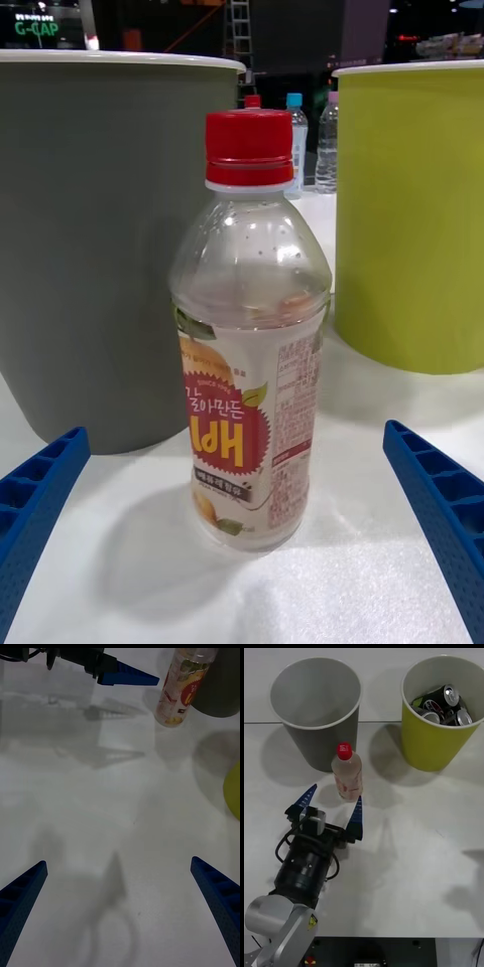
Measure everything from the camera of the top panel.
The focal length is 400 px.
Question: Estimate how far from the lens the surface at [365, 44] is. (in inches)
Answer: 132.5 inches.

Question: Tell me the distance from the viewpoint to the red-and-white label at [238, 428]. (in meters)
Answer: 0.166 meters.

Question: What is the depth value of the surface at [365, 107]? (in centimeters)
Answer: 27.0 centimeters.

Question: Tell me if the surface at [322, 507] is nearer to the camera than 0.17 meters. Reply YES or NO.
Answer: NO.

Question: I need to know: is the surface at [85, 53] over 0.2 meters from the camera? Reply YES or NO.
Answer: NO.

